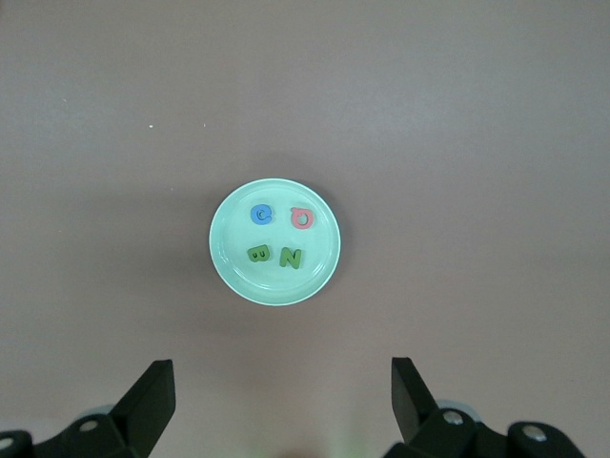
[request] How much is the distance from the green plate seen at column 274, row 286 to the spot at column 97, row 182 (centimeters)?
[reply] 32.0
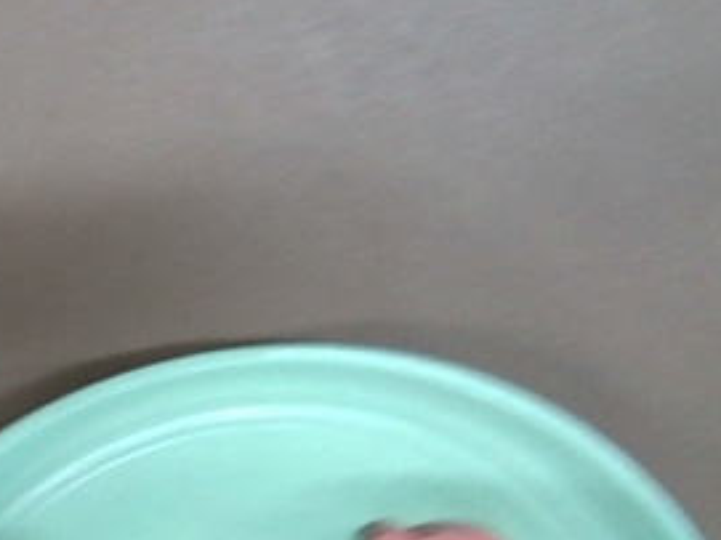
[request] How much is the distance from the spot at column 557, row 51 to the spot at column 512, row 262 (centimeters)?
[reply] 4.3
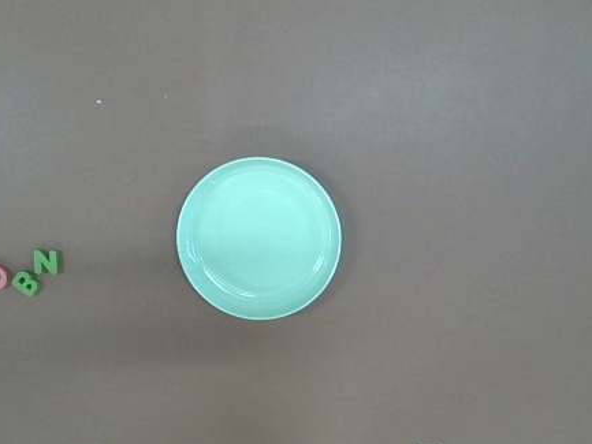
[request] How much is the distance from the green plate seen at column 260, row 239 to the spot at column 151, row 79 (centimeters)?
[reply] 23.2
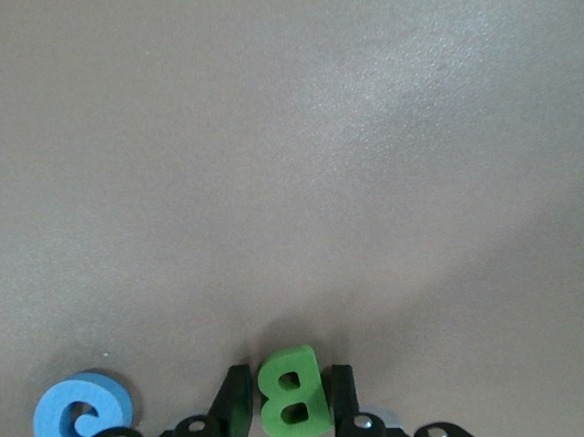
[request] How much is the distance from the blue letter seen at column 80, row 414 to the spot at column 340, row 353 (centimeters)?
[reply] 10.0
